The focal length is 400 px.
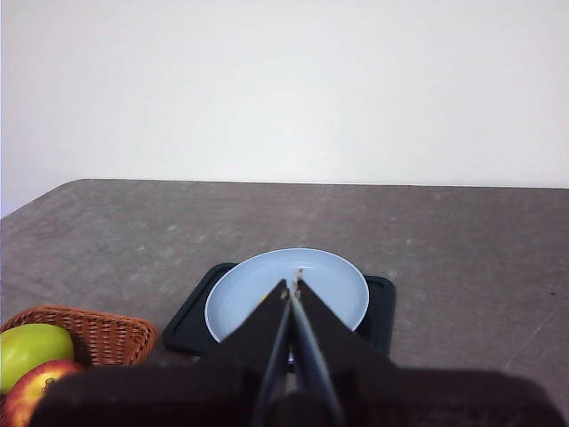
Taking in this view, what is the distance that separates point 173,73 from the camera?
2.676ft

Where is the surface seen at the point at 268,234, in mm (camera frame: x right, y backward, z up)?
(-39, -681, -38)

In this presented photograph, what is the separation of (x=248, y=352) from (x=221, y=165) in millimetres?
831

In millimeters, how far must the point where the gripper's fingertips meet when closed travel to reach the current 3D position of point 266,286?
427

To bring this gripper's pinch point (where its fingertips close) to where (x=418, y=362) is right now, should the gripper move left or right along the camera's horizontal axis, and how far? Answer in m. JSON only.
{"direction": "right", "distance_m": 0.132}

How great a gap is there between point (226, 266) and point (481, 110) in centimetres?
49.2

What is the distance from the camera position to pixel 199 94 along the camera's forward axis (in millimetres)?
821

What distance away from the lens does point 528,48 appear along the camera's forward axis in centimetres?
61.3

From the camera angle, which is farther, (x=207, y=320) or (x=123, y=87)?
(x=123, y=87)

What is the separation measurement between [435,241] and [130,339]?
17.10 inches

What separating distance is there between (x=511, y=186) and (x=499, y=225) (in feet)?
0.474

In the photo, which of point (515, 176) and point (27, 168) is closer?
point (515, 176)

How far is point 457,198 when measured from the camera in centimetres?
70.3

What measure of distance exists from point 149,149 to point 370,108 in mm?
513

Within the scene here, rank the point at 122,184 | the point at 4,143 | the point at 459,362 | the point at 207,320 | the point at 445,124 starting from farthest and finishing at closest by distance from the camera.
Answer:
the point at 4,143, the point at 122,184, the point at 445,124, the point at 207,320, the point at 459,362

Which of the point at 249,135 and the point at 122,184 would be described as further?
the point at 122,184

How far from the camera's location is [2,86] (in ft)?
3.166

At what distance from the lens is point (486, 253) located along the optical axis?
56.1 centimetres

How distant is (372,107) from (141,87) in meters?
0.486

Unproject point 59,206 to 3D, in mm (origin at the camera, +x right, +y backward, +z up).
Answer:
(-519, -899, 12)

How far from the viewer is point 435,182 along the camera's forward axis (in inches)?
29.97

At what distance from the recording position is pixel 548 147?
0.672 meters

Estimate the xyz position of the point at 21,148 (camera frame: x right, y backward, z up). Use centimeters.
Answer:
(-70.0, -104.4, 16.6)

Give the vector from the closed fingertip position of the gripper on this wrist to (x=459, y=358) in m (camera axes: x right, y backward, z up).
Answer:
(0.174, -0.297, -0.123)

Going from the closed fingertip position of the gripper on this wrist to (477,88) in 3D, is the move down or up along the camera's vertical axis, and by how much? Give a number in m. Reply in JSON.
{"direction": "up", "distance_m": 0.233}

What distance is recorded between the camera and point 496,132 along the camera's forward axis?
2.247ft

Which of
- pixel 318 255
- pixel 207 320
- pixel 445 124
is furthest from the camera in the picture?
pixel 445 124
